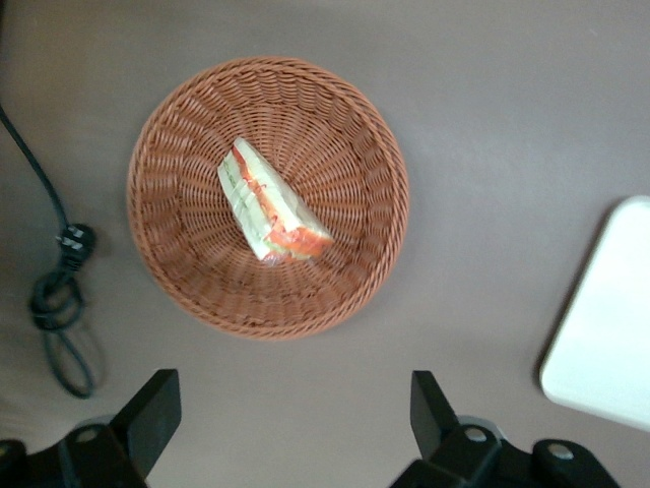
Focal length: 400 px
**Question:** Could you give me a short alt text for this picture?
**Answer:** A wrapped sandwich sits in a round woven basket on a grey surface, with a black cable to the left and a white object to the right.

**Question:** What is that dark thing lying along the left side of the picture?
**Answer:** It is a black power cable with a plug, partly looped up.

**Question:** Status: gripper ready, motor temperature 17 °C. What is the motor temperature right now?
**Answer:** The motor temperature is 17 °C.

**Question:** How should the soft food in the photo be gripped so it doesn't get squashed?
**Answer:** Gently, with light pressure

**Question:** Report the depth value at the wicker basket at (161, 203). [centimeters] Reply in plain English.
**Answer:** Around 43.6 cm.

